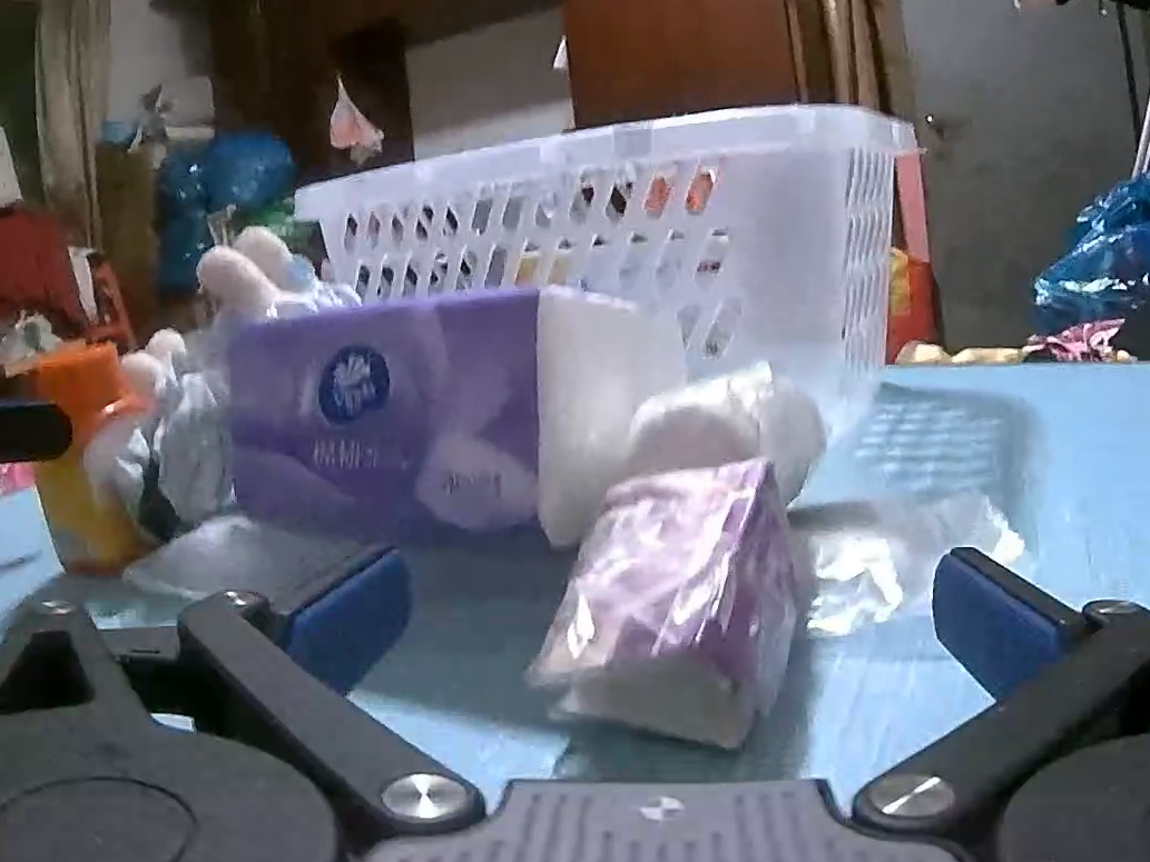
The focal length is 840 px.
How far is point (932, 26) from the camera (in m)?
2.583
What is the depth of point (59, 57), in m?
2.939
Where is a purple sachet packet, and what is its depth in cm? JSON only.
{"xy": [674, 624], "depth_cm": 14.6}
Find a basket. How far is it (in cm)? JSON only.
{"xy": [741, 223], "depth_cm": 29.3}
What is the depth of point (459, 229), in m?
0.341
